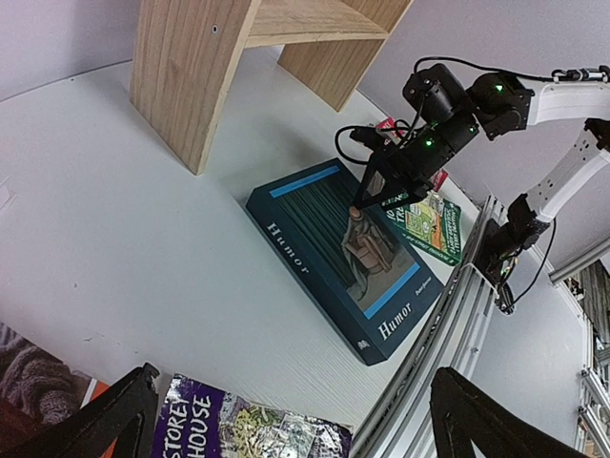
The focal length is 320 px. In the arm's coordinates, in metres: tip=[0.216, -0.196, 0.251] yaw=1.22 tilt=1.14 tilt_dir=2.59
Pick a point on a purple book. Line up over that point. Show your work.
Purple book: at (208, 422)
Going straight down, the gripper lands at: (199, 416)
Offset right in the picture: about 0.008 m
Offset up in the picture: about -0.005 m
Picture right, in the arm's axes = (cos(yaw), sin(yaw)) = (cos(1.22), sin(1.22)) = (0.344, 0.939)
Picture up, in the arm's axes = (-sin(yaw), cos(yaw)) = (-0.939, 0.344)
Move = offset right * picture right + offset up * picture up = 0.008 * (0.344, 0.939) + (-0.005) * (-0.939, 0.344) = (0.007, 0.006) m
New position = tip + move = (0.216, -0.196) + (0.007, 0.006) = (0.223, -0.190) m
Length of the move = sqrt(0.007^2 + 0.006^2) = 0.009 m
Lined up to begin with (within 0.02 m)? 0.009 < 0.02, so yes
